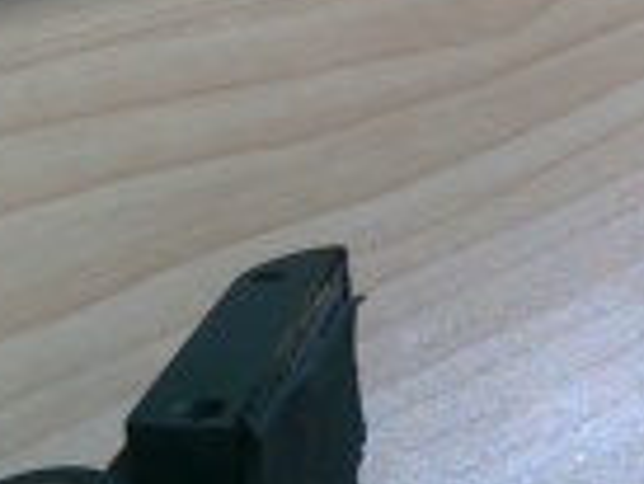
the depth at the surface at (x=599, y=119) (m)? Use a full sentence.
From the lens, the surface at (x=599, y=119) is about 0.164 m away.
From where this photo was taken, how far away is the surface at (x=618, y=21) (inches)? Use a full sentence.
The surface at (x=618, y=21) lies at roughly 7.0 in from the camera.
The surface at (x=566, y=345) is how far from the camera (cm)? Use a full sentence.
The camera is separated from the surface at (x=566, y=345) by 13.9 cm.
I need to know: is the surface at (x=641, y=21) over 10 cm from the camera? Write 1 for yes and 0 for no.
1
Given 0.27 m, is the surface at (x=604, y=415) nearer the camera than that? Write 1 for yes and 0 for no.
1
